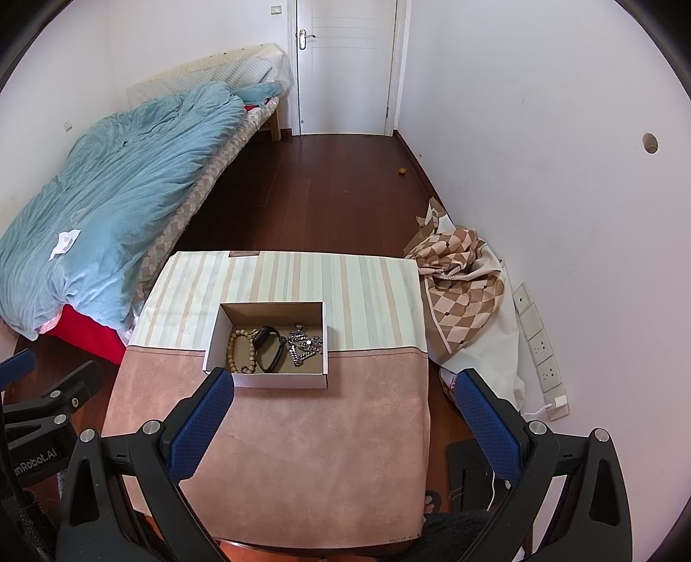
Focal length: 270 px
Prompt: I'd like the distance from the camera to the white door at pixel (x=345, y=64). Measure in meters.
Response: 1.57m

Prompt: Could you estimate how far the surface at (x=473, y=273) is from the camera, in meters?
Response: 0.78m

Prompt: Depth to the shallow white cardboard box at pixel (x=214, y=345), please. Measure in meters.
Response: 0.37m

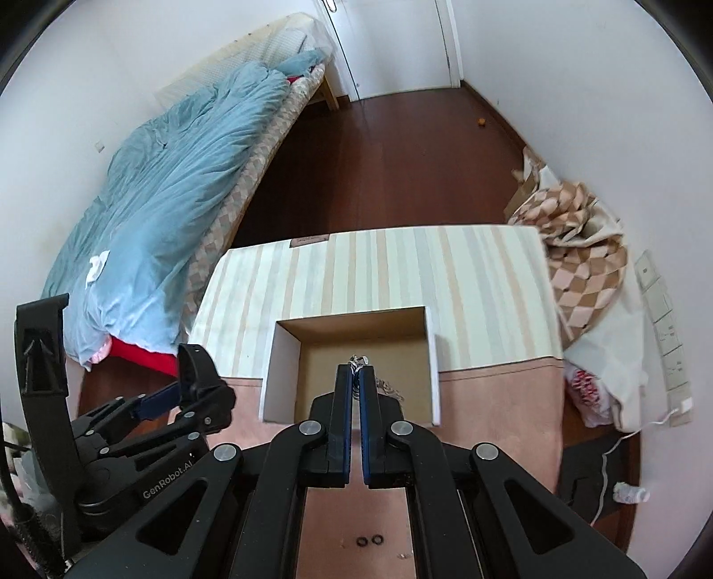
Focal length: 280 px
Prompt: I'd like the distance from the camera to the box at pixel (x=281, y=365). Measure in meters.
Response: 0.31m

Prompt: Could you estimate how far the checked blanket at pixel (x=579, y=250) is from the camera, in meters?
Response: 0.53m

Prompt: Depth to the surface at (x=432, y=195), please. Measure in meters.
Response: 1.05m

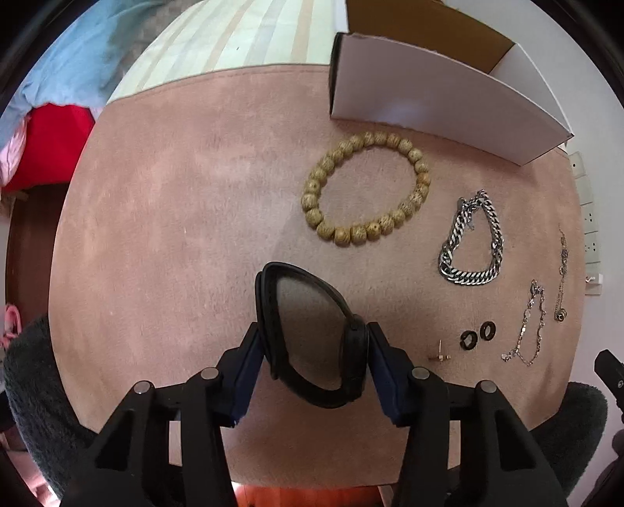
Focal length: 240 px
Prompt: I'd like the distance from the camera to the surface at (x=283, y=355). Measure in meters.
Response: 0.11m

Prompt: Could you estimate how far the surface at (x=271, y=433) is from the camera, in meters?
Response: 0.12m

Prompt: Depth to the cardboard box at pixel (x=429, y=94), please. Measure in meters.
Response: 0.10m

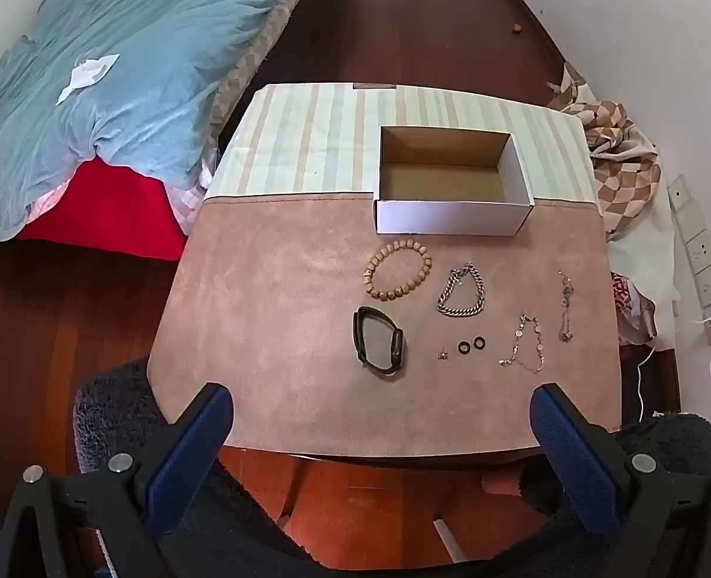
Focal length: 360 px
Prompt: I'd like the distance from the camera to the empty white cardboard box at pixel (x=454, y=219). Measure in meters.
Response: 0.40m

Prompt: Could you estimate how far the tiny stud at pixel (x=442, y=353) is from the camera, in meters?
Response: 0.37m

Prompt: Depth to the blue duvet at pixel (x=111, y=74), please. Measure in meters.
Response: 0.40m

